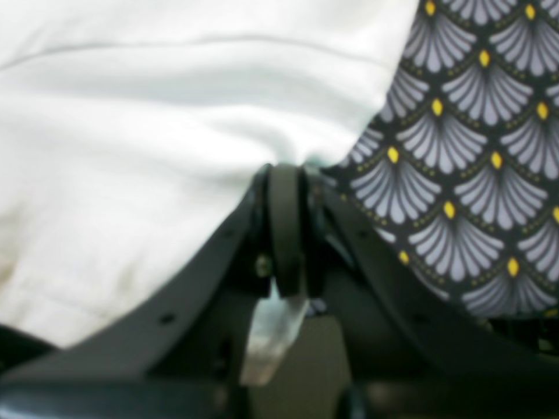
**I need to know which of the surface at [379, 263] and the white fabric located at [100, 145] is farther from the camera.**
the white fabric located at [100, 145]

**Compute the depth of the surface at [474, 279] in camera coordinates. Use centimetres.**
about 11.1 centimetres

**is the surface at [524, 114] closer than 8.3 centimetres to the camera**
nope

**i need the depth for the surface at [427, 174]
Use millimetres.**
about 115 millimetres

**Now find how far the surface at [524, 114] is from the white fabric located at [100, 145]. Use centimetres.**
about 15.9 centimetres

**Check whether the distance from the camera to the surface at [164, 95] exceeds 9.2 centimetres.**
yep

